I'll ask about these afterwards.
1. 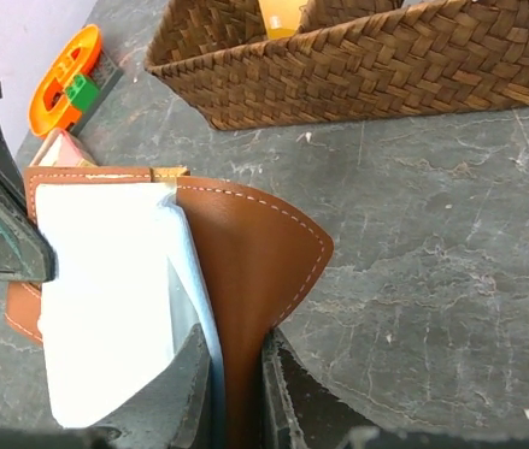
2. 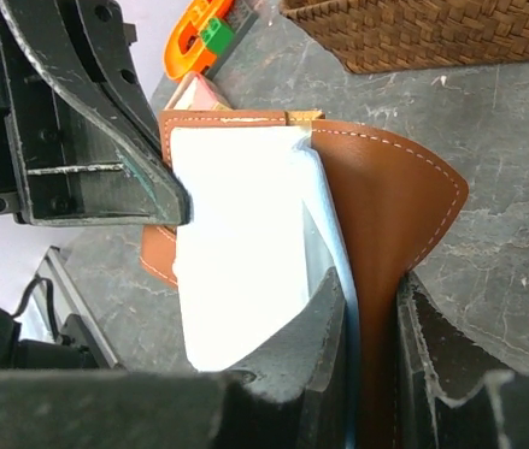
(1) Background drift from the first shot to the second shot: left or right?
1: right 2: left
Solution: 1: right
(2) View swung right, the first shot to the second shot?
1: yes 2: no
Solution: 2: no
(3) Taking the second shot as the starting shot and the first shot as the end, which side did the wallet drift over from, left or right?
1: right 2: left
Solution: 1: right
